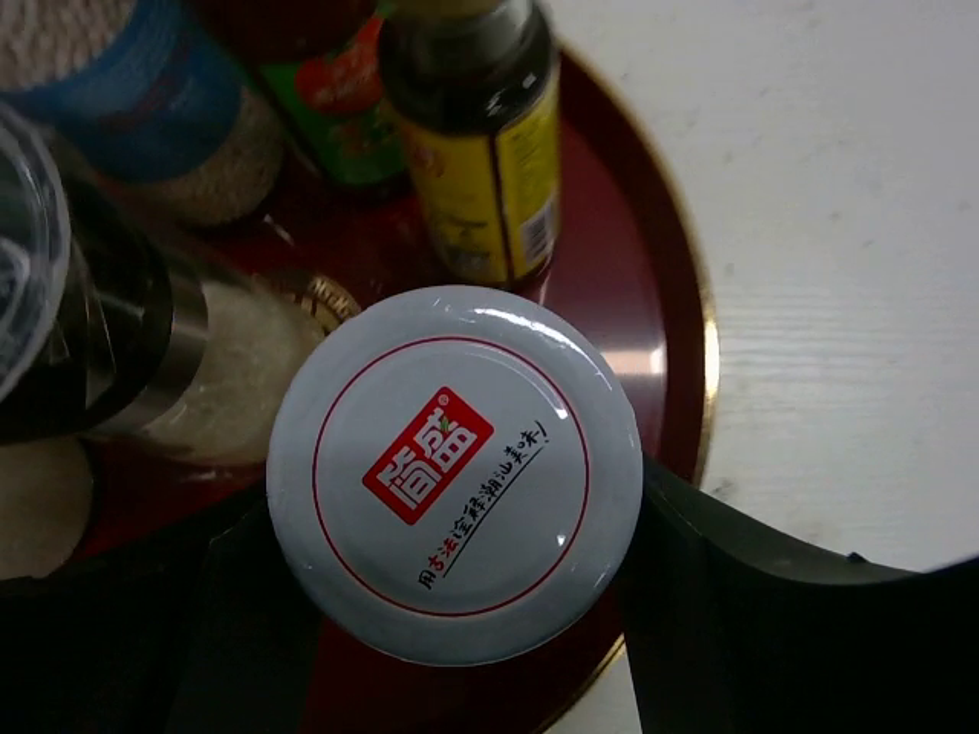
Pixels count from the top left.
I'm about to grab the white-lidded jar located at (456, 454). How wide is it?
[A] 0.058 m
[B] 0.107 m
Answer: [A] 0.058 m
